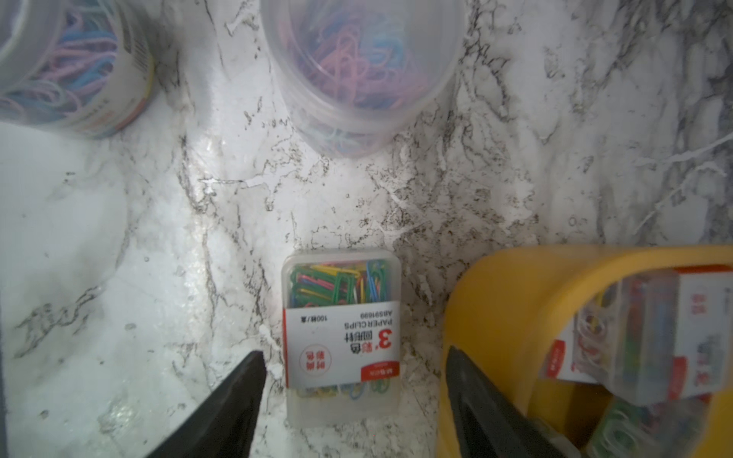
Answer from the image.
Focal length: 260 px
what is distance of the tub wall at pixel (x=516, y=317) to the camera 89mm
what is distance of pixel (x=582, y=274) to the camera 81mm
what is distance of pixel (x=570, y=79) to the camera 146mm
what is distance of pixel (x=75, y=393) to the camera 116mm
